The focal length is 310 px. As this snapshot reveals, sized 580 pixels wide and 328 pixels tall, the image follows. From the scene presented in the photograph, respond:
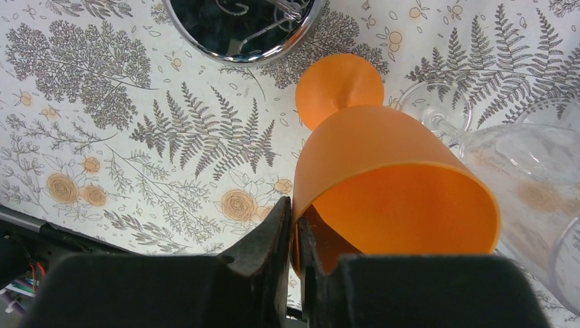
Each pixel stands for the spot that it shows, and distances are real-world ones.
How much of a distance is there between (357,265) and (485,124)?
29.8cm

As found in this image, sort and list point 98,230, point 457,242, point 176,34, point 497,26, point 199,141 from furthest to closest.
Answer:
point 98,230 → point 199,141 → point 176,34 → point 497,26 → point 457,242

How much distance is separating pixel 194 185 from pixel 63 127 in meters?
0.16

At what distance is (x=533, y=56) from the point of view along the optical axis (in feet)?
0.83

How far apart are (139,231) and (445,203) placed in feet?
1.13

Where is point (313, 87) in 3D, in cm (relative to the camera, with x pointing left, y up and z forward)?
(-2.1, 6.8, 26.9)

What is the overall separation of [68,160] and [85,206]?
58mm

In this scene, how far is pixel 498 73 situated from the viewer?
0.26m

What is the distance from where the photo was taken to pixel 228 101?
30.1 cm

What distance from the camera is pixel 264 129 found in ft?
1.00

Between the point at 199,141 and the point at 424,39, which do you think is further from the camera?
the point at 199,141

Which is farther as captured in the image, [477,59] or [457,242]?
[477,59]

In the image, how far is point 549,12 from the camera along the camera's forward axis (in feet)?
0.79

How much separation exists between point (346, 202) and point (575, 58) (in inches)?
9.66

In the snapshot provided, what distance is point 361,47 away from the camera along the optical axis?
0.883 ft

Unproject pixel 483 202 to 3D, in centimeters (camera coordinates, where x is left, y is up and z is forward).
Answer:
(-8.4, -1.7, 12.9)

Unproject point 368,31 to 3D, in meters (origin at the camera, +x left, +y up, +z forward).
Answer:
(-0.068, 0.115, 0.264)

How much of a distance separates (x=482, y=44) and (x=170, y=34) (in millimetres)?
277

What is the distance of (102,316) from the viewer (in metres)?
0.03

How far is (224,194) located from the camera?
33.6 cm

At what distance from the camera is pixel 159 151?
0.33 metres

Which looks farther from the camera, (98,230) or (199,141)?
(98,230)

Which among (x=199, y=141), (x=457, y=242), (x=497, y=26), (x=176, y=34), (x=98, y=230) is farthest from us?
(x=98, y=230)
